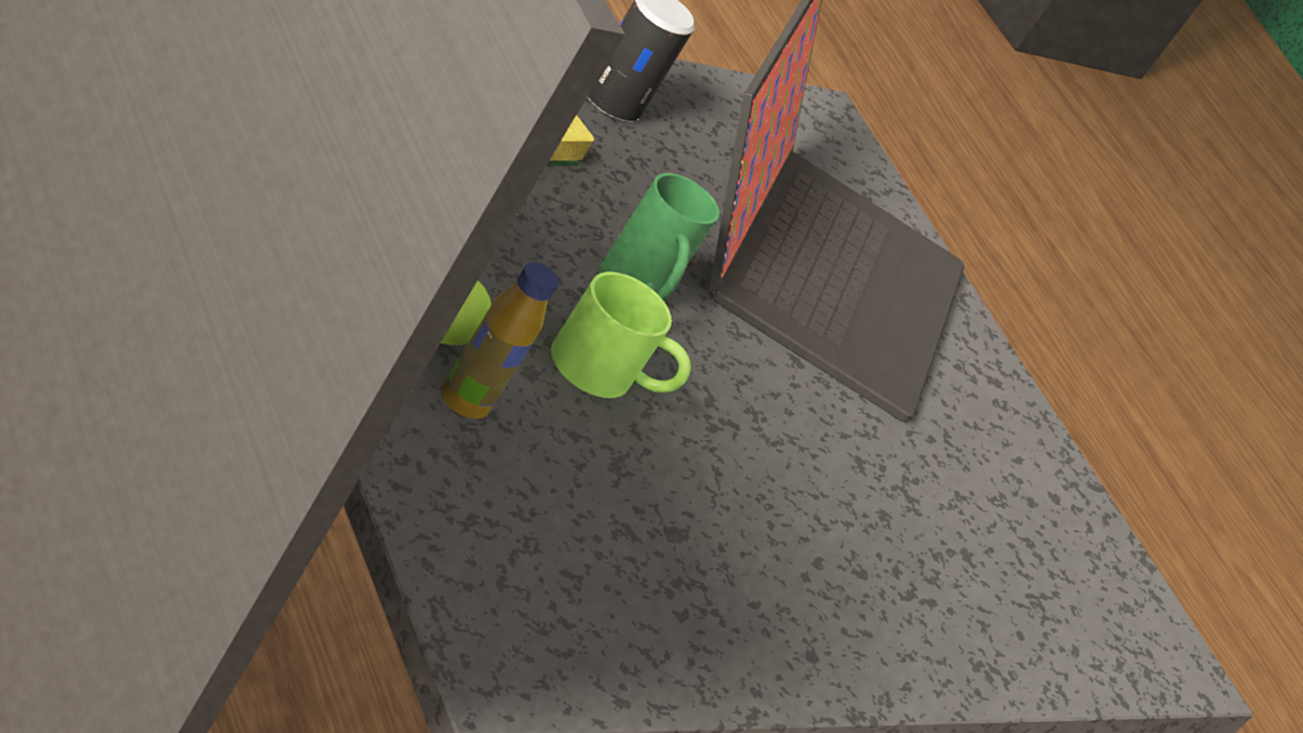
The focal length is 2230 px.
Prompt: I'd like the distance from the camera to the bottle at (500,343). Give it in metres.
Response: 1.7

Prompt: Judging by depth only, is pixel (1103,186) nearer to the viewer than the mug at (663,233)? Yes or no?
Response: no

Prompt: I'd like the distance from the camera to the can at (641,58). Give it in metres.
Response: 2.2

